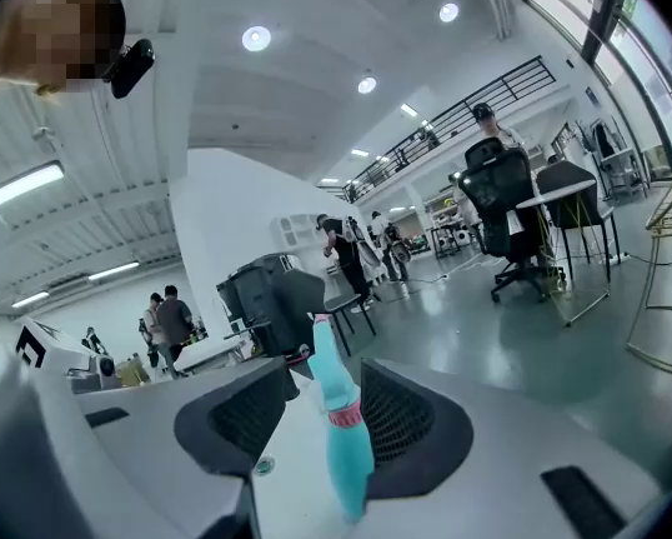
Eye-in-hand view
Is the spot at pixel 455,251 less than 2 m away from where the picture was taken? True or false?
False.
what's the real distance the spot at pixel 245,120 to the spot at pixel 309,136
~2.47 m.
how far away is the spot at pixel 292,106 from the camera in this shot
~4.75 m.
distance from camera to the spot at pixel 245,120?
~4.53 m.
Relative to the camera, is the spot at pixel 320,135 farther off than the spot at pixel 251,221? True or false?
True.
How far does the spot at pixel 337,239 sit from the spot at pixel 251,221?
~1.50 m.
